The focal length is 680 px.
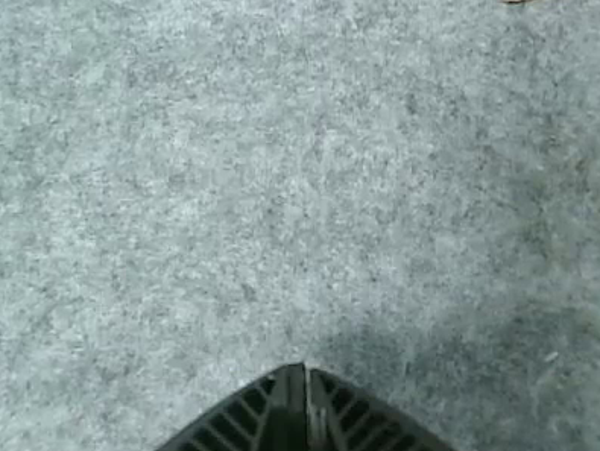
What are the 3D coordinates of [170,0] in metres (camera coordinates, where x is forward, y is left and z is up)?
(0.199, 0.036, 0.062)

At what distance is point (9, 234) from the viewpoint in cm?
17.5

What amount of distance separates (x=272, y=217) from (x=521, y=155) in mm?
65

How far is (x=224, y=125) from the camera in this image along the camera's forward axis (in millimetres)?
182

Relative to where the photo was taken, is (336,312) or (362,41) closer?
(336,312)

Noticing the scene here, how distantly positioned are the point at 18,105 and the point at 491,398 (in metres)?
0.141

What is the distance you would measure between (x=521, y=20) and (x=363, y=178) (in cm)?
6.4

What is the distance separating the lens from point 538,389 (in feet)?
0.491

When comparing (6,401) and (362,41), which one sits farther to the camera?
(362,41)

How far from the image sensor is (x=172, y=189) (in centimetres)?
17.6

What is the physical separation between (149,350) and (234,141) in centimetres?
5.7

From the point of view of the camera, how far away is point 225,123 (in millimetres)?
182

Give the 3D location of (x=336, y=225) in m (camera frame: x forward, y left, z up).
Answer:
(0.169, -0.009, 0.000)

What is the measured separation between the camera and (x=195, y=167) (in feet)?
0.584

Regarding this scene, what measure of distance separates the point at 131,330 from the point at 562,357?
3.95 inches

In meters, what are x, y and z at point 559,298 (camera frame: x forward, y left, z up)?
(0.157, -0.061, -0.017)

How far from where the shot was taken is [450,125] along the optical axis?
176 mm

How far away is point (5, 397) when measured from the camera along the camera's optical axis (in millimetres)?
161

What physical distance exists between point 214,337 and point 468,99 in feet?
0.291

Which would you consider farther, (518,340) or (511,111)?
(511,111)

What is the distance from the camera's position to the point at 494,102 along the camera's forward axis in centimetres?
17.8
